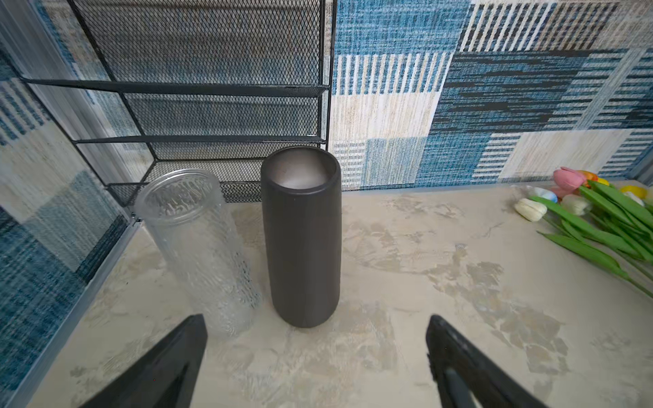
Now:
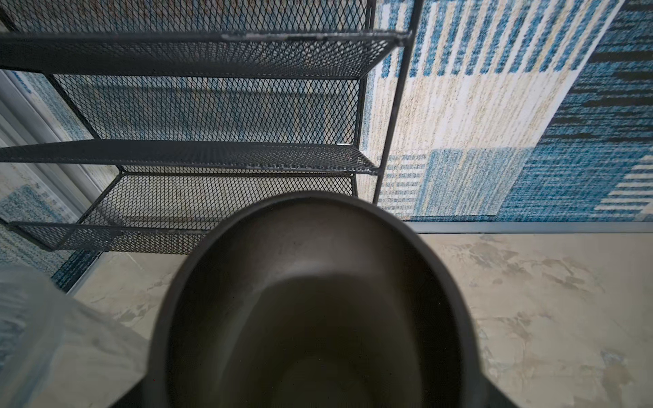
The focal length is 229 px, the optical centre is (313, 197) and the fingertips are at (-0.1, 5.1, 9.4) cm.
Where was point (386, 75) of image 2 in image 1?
[334, 93]
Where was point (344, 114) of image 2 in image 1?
[310, 117]
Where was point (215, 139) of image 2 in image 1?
[225, 134]
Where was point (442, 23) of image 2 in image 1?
[362, 65]
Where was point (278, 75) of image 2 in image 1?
[270, 94]
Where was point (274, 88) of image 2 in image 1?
[267, 101]
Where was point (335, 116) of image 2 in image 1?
[305, 118]
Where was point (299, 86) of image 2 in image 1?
[283, 100]
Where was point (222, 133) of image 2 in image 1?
[230, 130]
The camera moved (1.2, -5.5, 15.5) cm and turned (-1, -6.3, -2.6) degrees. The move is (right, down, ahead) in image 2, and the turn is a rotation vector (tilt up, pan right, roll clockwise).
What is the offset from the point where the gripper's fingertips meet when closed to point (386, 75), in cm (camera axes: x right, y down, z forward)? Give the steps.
Match in image 1: (334, 93)
Lens distortion: small
Corrected for the turn = (334, 93) rotated by (1, 6.3, 2.6) degrees = (365, 88)
Shift in x = 365 - 386 = -21 px
Pixels from centre = 365 - 313 = 52 px
Depth = (focal length · move right - pixels from centre · move ahead) / shift = (229 · 1.2 - 52 · 15.5) / (-21) = (274.8 - 806) / (-21) = -531.2 / (-21) = 25.3 cm
Right of the camera ≈ 8.0 cm
Down from the camera ≈ -12.6 cm
From the fingertips = (right, down, depth) - fingertips = (8.0, -12.6, 25.3) - (-0.1, 5.1, 9.4) = (8.1, -17.7, 15.9) cm
If I closed now, would that point be between the fingertips? no
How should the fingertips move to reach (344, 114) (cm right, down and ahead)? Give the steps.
Match in image 1: (310, 117)
Lens distortion: small
Corrected for the turn = (310, 117) rotated by (1, 6.3, 2.6) degrees = (339, 113)
Shift in x = 339 - 344 = -5 px, too small to triangulate
Estimated depth ≈ 26.2 cm
Right of the camera ≈ 3.5 cm
Down from the camera ≈ -8.8 cm
From the fingertips = (right, down, depth) - fingertips = (3.5, -8.8, 26.2) - (-0.1, 5.1, 9.4) = (3.6, -13.9, 16.8) cm
If I closed now, would that point be between the fingertips? no
